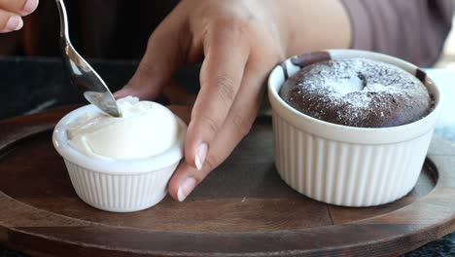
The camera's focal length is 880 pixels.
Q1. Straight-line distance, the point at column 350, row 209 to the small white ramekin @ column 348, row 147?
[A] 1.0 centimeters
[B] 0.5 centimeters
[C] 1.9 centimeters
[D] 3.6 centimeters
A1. D

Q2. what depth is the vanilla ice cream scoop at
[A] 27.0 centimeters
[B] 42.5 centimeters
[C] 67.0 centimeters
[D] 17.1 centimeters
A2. B

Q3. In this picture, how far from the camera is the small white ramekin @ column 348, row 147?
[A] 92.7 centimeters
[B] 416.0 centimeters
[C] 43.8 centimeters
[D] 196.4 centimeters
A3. C

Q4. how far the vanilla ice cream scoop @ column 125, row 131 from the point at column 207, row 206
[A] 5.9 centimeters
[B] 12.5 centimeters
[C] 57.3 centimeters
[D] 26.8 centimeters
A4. A

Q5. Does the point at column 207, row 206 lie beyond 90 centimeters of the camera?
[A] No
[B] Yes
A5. A

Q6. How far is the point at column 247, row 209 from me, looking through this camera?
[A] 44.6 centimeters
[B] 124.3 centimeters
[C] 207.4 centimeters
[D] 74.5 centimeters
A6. A

